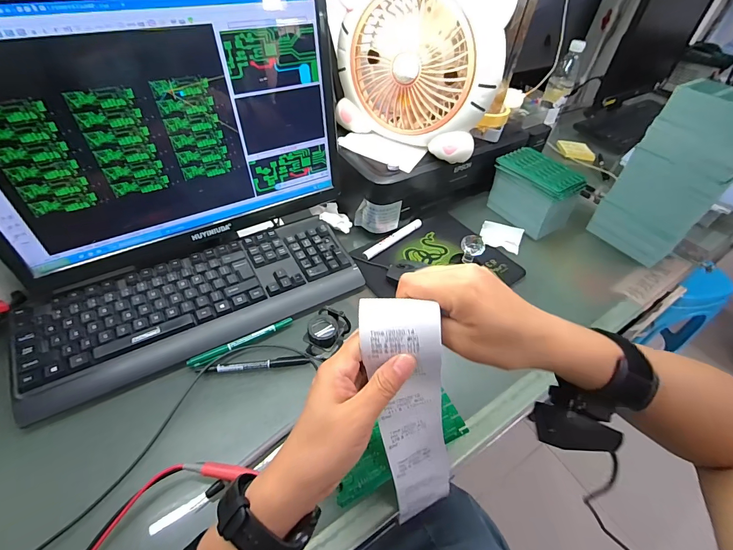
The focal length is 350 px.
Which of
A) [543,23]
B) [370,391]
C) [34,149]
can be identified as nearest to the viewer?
[370,391]

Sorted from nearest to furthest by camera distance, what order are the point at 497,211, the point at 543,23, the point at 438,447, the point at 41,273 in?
the point at 438,447 < the point at 41,273 < the point at 497,211 < the point at 543,23

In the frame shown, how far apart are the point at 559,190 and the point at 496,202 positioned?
134 mm

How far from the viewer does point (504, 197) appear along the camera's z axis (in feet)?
2.277

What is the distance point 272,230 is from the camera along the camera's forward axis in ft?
1.909

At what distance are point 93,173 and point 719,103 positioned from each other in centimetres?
81.4

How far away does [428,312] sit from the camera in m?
0.248

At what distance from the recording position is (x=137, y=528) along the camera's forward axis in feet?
1.086

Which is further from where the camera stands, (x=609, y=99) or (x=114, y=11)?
(x=609, y=99)

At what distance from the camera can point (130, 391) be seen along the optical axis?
42.9cm

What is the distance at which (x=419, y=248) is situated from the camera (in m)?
0.632

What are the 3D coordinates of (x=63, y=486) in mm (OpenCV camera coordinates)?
(-323, 226, 377)

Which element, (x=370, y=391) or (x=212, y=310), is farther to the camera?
(x=212, y=310)

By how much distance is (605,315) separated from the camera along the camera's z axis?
55.8cm

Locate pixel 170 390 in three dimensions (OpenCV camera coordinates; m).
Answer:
(-0.237, 0.140, 0.427)

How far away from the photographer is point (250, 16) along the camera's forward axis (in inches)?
16.18

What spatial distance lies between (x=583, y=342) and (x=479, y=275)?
9.2cm

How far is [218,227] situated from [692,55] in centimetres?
166.6

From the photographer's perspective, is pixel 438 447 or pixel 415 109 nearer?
pixel 438 447

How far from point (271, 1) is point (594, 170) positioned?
820 millimetres

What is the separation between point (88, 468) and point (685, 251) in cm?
98.5

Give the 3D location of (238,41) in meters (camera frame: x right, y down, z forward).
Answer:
(-0.151, -0.276, 0.416)

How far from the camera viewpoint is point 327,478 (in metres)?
0.224
